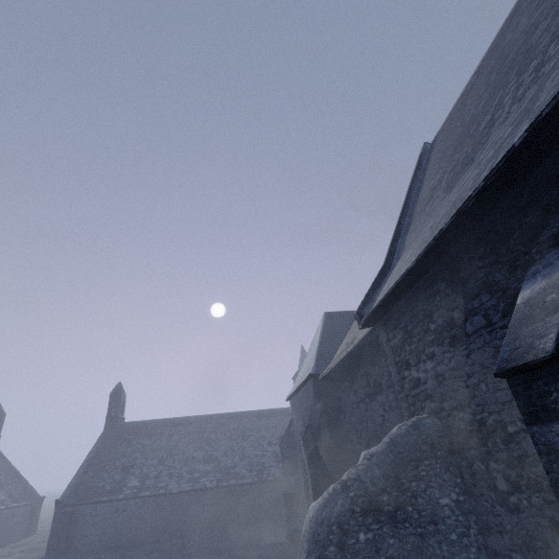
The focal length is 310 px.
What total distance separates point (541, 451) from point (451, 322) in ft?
8.53

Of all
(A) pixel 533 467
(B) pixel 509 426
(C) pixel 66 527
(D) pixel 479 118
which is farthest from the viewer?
(C) pixel 66 527

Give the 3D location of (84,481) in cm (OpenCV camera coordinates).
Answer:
(-1580, 1642, 2395)

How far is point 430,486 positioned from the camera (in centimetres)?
488

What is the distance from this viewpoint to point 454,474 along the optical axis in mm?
4969

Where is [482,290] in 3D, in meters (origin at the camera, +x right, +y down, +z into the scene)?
(2.85, 0.16, 4.42)

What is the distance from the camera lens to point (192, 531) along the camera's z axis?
22258mm

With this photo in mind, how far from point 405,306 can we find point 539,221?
3.02 m

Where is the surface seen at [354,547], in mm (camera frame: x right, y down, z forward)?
(1079, 3911, 4432)

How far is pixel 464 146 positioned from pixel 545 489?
6.10m

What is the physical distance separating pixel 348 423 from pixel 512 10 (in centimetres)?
1289

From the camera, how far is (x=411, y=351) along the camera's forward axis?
618 centimetres

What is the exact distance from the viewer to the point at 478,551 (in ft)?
14.6

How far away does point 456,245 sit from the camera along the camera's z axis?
4884 mm

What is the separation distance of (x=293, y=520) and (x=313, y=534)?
16.0 m

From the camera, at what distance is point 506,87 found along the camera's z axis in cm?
564

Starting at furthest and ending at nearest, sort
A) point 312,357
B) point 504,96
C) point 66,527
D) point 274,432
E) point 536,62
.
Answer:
1. point 274,432
2. point 66,527
3. point 312,357
4. point 504,96
5. point 536,62

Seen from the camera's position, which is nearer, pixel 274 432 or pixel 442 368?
pixel 442 368

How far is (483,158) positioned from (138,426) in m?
35.3

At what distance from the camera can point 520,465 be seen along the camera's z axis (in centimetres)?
393

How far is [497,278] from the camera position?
13.7ft

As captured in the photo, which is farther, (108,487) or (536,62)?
(108,487)

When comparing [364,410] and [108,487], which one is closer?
[364,410]
